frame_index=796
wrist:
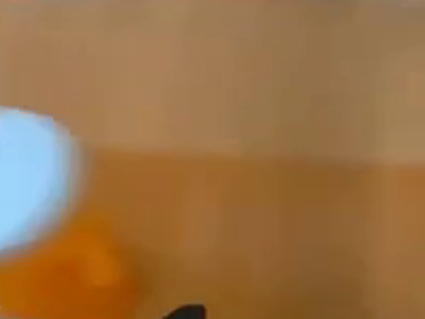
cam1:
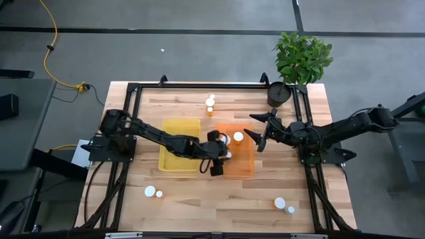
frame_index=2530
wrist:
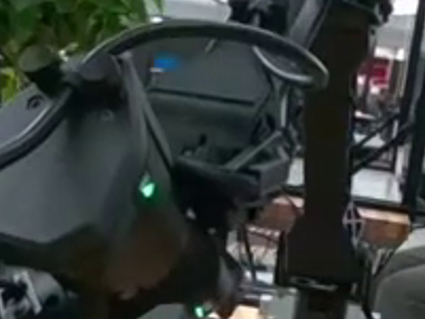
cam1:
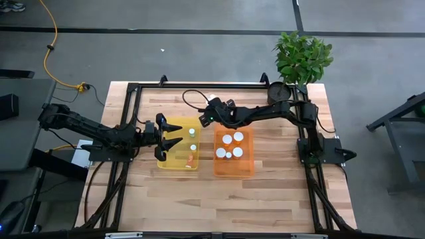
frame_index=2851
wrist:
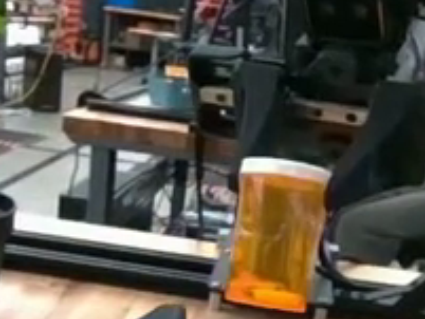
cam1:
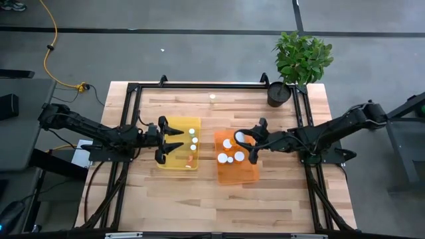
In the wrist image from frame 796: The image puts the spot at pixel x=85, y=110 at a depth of 29.5 cm.
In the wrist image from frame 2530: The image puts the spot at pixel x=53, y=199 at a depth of 23.6 cm.
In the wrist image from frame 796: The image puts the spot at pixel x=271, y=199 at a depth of 25.0 cm.
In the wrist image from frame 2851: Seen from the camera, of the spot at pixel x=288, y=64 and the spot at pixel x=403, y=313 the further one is the spot at pixel x=403, y=313.
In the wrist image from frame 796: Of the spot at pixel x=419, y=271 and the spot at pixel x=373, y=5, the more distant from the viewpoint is the spot at pixel x=373, y=5.
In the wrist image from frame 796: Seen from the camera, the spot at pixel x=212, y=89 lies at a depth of 28.8 cm.
